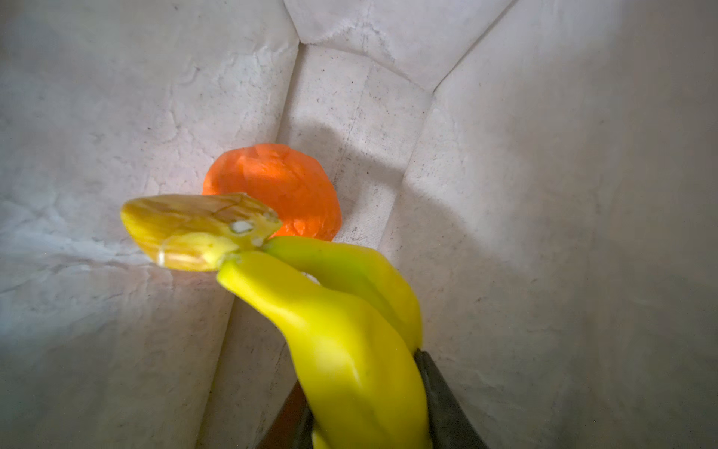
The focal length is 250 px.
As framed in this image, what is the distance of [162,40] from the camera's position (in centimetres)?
10.3

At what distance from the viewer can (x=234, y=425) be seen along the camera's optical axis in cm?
15.6

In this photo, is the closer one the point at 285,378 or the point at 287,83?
the point at 285,378

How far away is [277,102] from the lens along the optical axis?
16.2 centimetres

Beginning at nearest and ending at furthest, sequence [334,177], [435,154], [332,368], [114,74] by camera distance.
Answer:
[332,368] < [114,74] < [435,154] < [334,177]

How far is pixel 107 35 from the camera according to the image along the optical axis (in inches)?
3.48

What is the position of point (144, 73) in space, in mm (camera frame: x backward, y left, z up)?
(-103, 92, 57)

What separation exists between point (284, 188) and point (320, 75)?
101 mm

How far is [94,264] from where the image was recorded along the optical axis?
0.106 meters

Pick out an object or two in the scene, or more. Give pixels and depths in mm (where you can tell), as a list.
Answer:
- yellow toy bananas [341,330]: 65 mm
- round orange toy fruit [279,186]: 121 mm
- bag [544,195]

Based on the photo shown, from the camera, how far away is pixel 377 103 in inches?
7.01

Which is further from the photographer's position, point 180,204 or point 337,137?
point 337,137

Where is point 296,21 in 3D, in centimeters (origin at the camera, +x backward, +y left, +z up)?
(-14.8, 4.3, 11.0)

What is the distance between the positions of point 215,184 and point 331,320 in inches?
3.62

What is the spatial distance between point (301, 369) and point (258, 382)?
0.121m

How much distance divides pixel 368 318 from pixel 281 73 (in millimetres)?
153

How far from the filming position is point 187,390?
0.141 metres

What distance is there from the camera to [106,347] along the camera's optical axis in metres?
0.112
